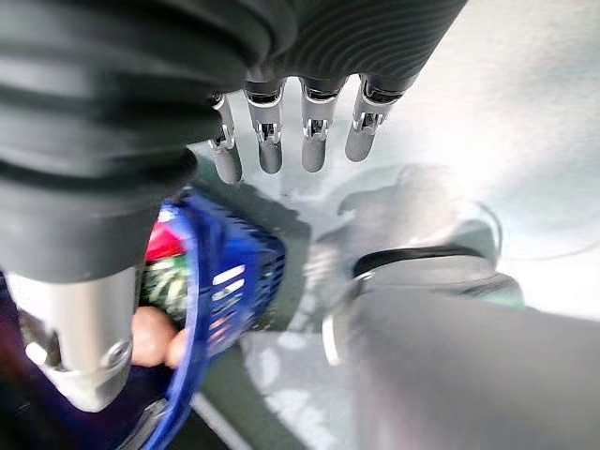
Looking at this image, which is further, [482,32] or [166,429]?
[482,32]

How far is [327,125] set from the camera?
169 millimetres

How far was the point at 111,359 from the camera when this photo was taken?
7.0cm

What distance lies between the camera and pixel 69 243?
50mm

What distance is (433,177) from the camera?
556 mm

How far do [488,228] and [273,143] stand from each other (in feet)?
1.702

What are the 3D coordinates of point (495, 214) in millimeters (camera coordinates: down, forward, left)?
(-42, 524, -370)

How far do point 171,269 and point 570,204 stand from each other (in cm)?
66.0

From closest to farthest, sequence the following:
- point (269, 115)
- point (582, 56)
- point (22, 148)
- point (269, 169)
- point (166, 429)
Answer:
1. point (22, 148)
2. point (269, 115)
3. point (269, 169)
4. point (166, 429)
5. point (582, 56)

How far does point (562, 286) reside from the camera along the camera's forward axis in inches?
19.54

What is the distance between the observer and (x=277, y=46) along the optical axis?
0.211ft

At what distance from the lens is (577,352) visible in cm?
7.3

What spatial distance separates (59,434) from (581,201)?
2.631ft

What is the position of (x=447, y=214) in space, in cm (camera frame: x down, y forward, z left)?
(-4.4, 55.0, -30.0)

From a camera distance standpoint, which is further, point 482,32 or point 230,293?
point 482,32

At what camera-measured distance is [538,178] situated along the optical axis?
0.502m

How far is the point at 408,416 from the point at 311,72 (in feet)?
0.362

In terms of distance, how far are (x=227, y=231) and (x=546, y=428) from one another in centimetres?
25.5

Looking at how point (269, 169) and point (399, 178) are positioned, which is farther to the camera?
point (399, 178)

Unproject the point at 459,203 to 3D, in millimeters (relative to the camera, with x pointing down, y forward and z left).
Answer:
(-63, 543, -318)

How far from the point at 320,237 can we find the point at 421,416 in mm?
544

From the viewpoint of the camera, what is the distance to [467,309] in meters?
0.135

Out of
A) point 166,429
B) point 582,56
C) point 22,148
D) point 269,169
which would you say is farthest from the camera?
point 582,56
